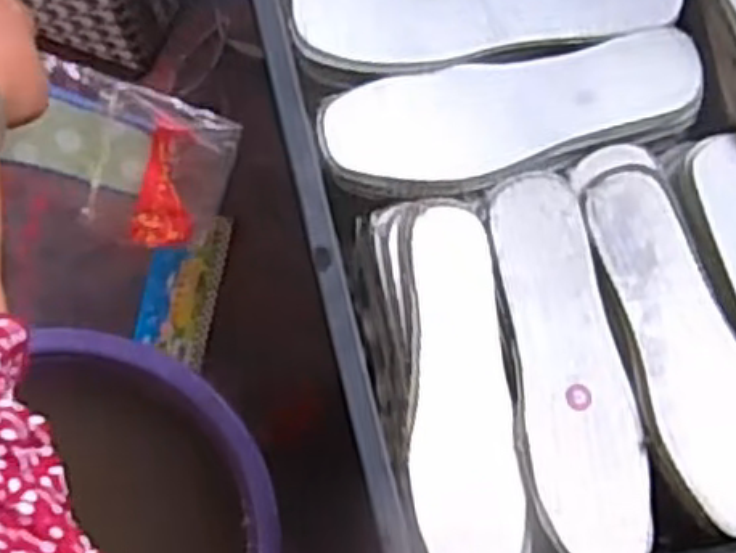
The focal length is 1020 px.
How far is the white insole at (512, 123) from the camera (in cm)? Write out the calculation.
Opposite edges: (320, 152), (704, 84)
Actual size ≈ 22.9 cm
Size in the image = √((704 - 320)² + (152 - 84)²) = 390 px
Distance from the camera = focal length × actual size / size in the image = 1020 × 22.9 / 390 = 59.9 cm
